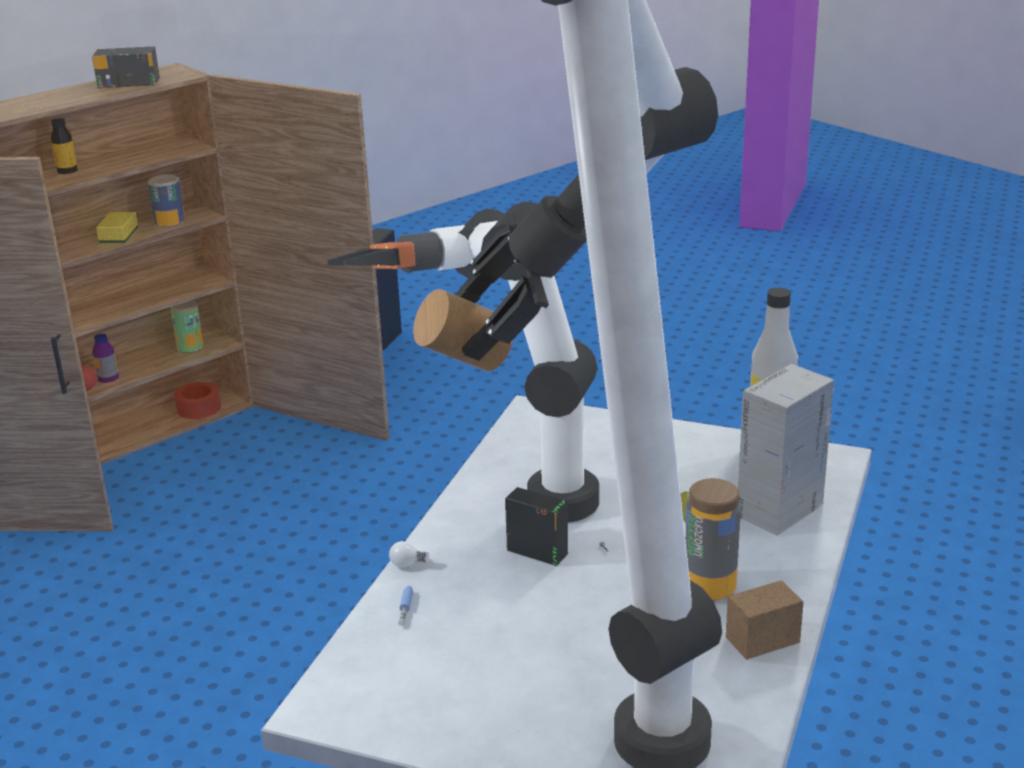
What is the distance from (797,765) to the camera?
2430mm

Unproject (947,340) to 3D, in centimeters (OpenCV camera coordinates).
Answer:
(121.3, -12.1, 386.4)

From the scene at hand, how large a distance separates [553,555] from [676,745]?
37.0 centimetres

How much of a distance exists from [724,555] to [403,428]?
201.5 cm

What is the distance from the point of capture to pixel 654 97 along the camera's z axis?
123.9 cm

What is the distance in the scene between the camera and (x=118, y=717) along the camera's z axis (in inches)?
102.11

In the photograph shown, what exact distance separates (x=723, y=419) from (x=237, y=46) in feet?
6.221

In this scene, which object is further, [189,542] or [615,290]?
[189,542]

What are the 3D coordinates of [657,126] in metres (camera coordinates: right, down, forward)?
(0.131, -0.233, 1.253)

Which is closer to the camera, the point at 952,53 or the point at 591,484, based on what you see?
the point at 591,484

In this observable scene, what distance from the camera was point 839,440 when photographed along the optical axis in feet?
11.166

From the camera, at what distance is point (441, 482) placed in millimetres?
3288

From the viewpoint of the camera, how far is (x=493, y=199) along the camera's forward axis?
4.957 m

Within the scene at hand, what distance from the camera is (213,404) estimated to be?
11.760 feet

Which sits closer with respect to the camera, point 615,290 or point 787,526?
point 615,290

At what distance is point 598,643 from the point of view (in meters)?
1.549

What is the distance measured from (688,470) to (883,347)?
2.137 meters
